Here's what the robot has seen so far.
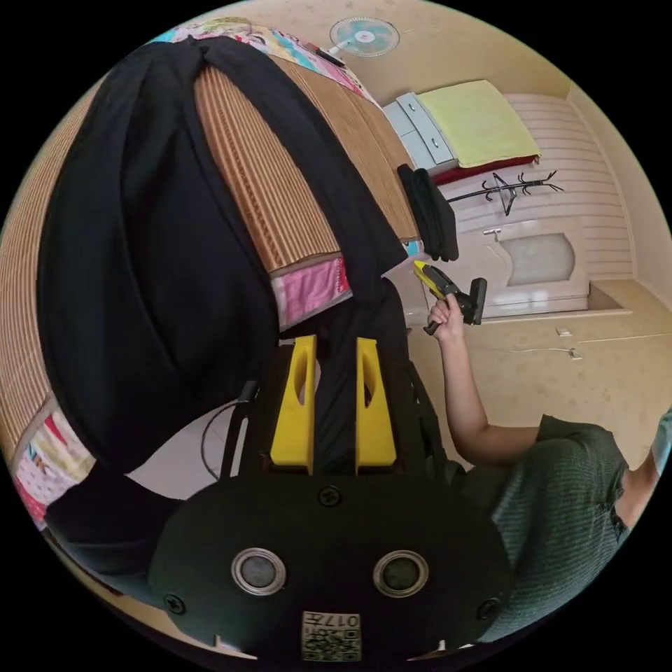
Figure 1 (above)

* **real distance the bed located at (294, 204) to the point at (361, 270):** 0.147 m.
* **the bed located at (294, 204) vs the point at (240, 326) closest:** The point at (240, 326).
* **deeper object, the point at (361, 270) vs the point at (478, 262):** The point at (478, 262).
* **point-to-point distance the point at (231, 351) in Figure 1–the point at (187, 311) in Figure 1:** 0.061 m.
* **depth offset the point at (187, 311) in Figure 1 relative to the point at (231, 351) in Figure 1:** -0.044 m.
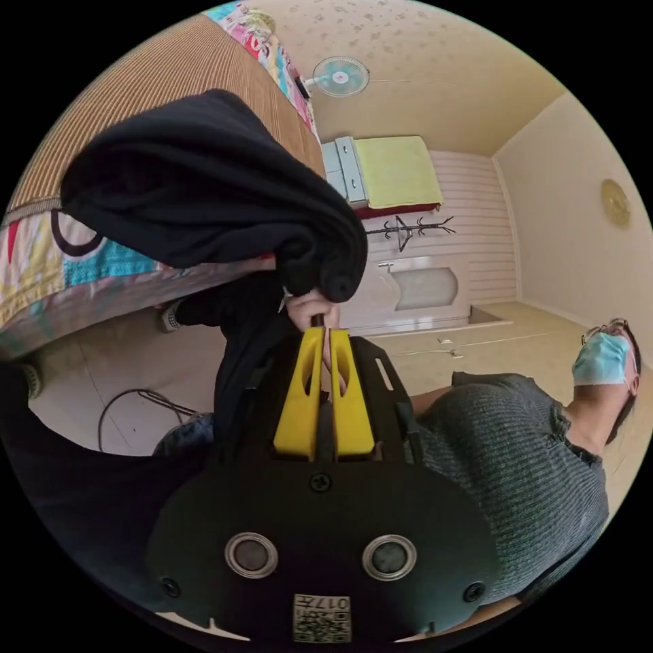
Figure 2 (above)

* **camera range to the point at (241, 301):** 0.380 m.
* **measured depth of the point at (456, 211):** 1.668 m.
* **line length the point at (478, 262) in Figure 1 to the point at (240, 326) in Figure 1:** 2.127 m.
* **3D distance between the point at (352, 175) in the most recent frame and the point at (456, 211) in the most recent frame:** 1.283 m.
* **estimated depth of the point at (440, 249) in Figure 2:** 1.851 m.
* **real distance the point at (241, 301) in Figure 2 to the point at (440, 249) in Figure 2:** 2.251 m.
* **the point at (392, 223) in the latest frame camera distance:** 1.816 m.
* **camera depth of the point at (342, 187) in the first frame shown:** 0.270 m.
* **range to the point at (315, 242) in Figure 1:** 0.250 m.
